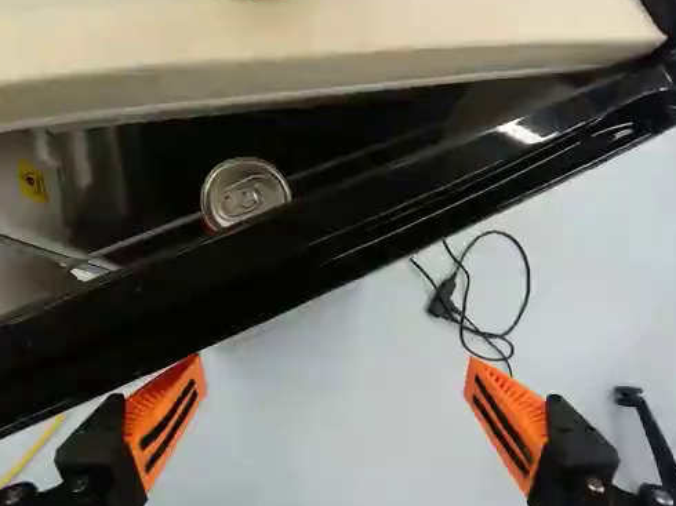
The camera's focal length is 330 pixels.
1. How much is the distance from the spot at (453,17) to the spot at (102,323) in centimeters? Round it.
About 21cm.
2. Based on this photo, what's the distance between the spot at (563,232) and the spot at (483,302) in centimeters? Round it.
About 40cm.
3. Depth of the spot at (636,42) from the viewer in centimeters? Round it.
About 19cm.
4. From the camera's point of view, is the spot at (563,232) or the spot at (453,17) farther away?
The spot at (563,232).
